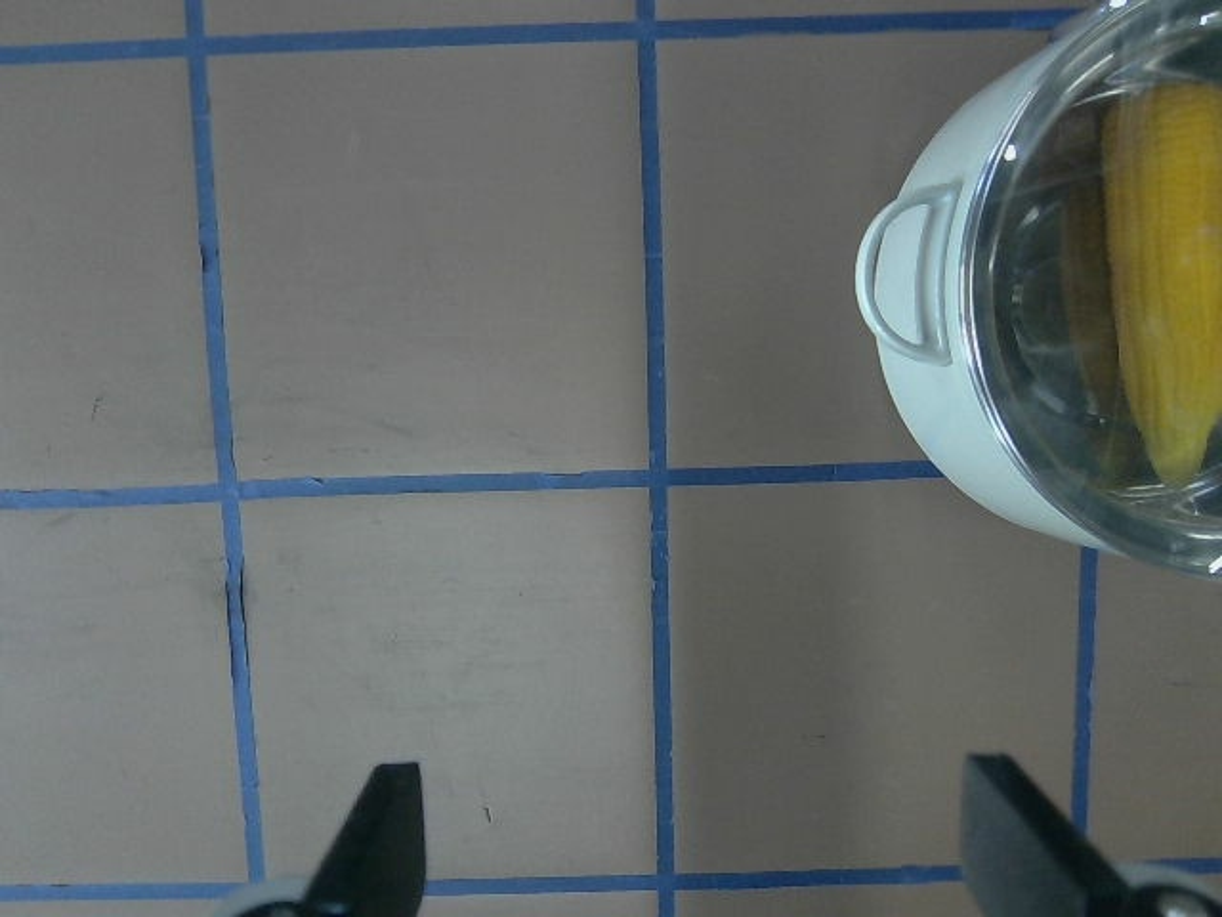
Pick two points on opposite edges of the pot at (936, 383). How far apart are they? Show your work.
Real size: about 20.3 cm
Edge pixels: (1037, 52), (1037, 530)
Size in the image = 530 - 52 = 478 px
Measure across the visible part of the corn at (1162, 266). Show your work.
Real size: about 17.7 cm
Edge pixels: (1162, 86), (1162, 480)
Size in the image = 480 - 86 = 394 px
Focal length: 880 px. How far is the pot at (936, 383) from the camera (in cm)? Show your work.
Distance from the camera = focal length * real size / size in the image = 880 * 20.3 / 478 = 37.4 cm
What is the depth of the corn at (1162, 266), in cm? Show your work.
Distance from the camera = focal length * real size / size in the image = 880 * 17.7 / 394 = 39.5 cm
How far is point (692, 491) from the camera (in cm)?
49.2
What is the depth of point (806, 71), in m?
0.467
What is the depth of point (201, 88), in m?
0.471
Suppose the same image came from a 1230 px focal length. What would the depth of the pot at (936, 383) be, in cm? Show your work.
Distance from the camera = focal length * real size / size in the image = 1230 * 20.3 / 478 = 52.2 cm
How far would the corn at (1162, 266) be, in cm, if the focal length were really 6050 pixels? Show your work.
Distance from the camera = focal length * real size / size in the image = 6050 * 17.7 / 394 = 271.8 cm
